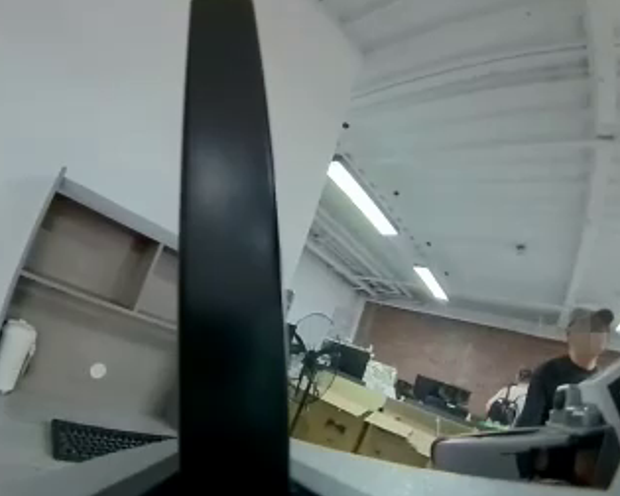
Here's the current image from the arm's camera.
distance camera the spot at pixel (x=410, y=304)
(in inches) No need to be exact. Somewhere near 226 inches.
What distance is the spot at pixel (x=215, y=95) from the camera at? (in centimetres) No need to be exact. Depth: 8 centimetres.
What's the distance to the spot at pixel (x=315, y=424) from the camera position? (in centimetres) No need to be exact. 246 centimetres or so.
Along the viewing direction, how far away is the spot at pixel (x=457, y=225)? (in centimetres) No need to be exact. The depth is 333 centimetres.
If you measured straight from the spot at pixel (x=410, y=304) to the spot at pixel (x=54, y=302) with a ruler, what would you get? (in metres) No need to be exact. The distance is about 5.85 metres.
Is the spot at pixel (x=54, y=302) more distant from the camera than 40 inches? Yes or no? no
